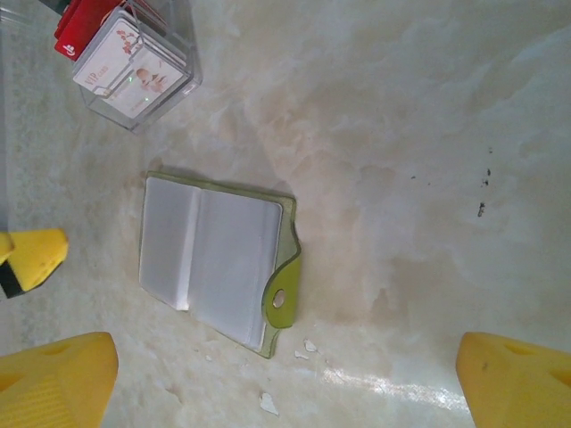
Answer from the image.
how far forward must the claw go to be level with the holder at (134, 62)

Something like 22.3 centimetres.

lateral/vertical alignment correction for the holder at (134, 62)

Shift 11.5 centimetres to the left and 6.3 centimetres up.

